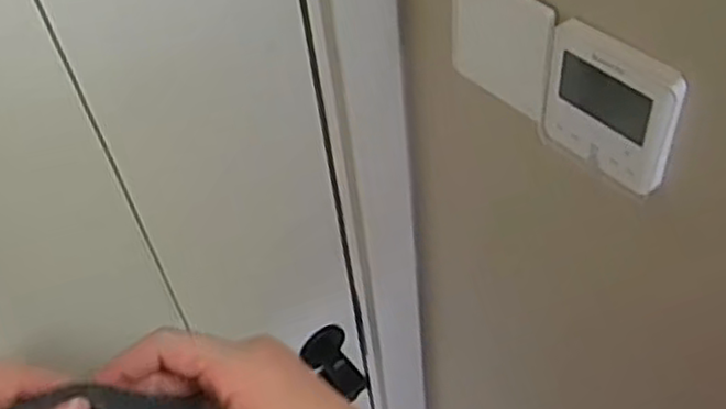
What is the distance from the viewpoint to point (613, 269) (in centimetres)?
58.2

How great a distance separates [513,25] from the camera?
48.1 cm

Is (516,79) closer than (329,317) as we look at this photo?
Yes

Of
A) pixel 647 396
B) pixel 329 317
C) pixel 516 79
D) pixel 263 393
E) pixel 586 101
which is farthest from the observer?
pixel 329 317

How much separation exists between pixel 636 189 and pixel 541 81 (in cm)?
9.2

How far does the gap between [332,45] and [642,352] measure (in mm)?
335

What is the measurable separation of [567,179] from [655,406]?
194mm

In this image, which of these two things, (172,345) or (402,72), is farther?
(402,72)

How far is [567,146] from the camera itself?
0.489 meters

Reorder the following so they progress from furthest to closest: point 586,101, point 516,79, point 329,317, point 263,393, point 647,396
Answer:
point 329,317
point 647,396
point 516,79
point 586,101
point 263,393

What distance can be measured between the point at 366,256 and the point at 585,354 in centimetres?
22.3

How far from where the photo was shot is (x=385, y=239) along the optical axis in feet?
2.391

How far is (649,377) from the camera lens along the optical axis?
1.942 ft

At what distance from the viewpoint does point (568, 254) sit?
620mm

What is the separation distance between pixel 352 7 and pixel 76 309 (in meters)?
0.293

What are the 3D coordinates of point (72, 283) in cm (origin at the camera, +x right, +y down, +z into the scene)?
(-20.3, 5.5, 58.1)

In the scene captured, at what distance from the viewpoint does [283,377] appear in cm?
40.1

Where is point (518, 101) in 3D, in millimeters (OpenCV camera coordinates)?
(106, -70, 506)

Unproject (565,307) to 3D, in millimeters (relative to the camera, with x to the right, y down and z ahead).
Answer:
(176, 88, 646)

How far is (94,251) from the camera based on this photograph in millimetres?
582

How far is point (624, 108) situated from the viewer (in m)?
0.427

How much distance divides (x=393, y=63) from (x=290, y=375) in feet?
0.981

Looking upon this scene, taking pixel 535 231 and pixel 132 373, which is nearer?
pixel 132 373
